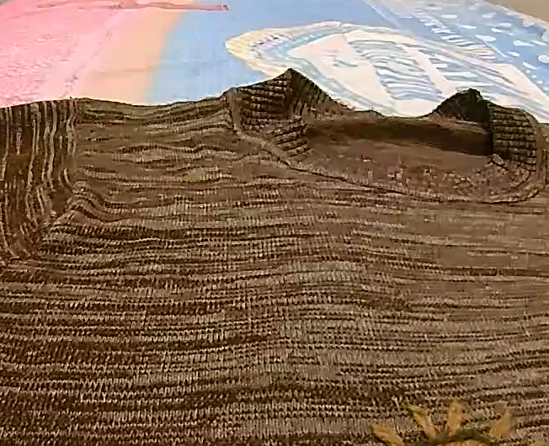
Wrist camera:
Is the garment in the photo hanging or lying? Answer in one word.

Lying

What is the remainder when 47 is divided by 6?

The remainder is 5

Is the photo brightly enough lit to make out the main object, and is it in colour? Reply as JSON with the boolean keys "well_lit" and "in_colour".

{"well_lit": true, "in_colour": true}

For the brown knit sweater located at x=242, y=369 and the spot at pixel x=327, y=206, which is farther from the camera?

The spot at pixel x=327, y=206.

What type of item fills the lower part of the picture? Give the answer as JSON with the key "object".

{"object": "knit sweater"}

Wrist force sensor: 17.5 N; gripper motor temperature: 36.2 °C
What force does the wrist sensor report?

The wrist sensor reports a force of 17.5 N.

